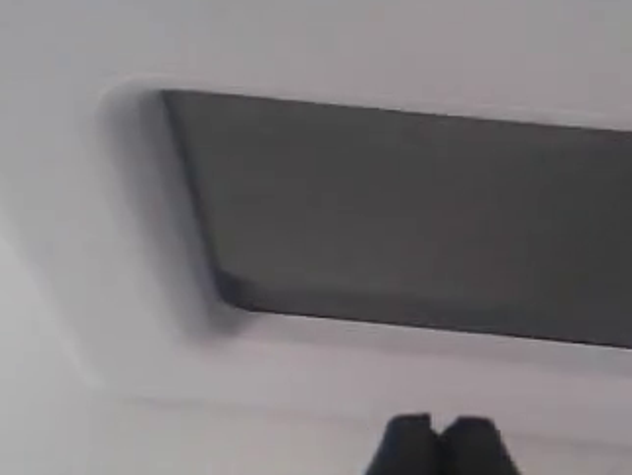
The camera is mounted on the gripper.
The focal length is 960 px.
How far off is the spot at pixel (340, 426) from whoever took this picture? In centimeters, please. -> 38.8 cm
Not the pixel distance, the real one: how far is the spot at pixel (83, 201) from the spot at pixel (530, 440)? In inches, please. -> 8.1 in
